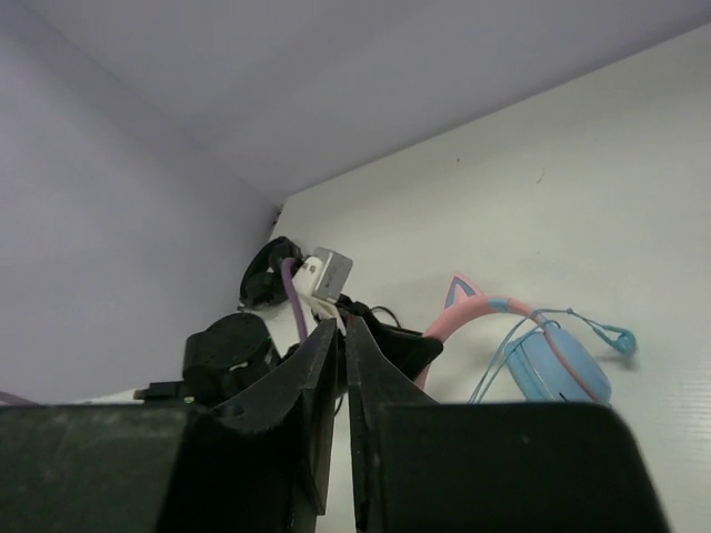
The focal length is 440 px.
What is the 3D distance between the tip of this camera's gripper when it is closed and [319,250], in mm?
235

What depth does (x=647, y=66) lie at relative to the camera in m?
0.568

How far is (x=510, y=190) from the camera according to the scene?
61.0 cm

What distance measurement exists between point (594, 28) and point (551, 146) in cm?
16.9

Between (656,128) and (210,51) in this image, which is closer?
(656,128)

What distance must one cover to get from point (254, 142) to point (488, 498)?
3.317 ft

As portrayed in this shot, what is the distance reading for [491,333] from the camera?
1.666 ft

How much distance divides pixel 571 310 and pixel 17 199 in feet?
2.886

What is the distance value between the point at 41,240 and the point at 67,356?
8.31 inches

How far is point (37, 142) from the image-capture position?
0.784m

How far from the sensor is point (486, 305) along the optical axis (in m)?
0.422

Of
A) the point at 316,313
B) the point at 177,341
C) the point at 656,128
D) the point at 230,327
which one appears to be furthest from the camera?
the point at 177,341

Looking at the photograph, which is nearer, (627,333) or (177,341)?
(627,333)

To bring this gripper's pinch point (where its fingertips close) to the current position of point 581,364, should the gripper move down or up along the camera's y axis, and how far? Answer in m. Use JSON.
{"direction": "down", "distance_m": 0.051}

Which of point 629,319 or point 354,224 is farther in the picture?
point 354,224

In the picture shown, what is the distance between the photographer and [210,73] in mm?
836

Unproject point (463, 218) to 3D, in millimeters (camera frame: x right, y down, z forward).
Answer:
(155, -76, 642)

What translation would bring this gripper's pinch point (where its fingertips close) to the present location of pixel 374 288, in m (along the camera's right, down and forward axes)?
(0.032, 0.009, 0.539)

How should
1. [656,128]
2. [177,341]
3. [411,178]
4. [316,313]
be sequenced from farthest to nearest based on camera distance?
[177,341]
[411,178]
[656,128]
[316,313]

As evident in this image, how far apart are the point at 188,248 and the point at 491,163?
2.156ft

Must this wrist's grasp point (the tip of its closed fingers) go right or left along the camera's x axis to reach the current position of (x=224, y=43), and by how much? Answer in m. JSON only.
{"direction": "left", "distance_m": 0.230}

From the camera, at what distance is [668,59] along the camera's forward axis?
1.810 ft

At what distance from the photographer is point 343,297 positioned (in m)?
0.418

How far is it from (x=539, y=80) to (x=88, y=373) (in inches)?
36.01

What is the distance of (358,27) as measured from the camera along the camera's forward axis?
683mm

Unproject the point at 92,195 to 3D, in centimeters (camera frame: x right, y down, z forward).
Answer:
(-51.0, -14.3, 83.7)

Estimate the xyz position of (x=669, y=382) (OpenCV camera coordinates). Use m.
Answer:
(0.264, 0.095, 0.367)
